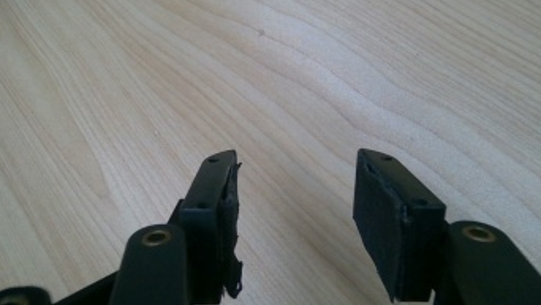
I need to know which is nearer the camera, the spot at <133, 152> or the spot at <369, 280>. spot at <369, 280>
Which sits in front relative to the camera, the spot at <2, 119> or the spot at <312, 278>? spot at <312, 278>
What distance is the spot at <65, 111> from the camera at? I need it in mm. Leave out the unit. 186
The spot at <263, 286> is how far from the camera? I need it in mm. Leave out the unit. 141
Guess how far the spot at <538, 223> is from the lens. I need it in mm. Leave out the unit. 131
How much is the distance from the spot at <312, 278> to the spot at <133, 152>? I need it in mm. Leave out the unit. 104
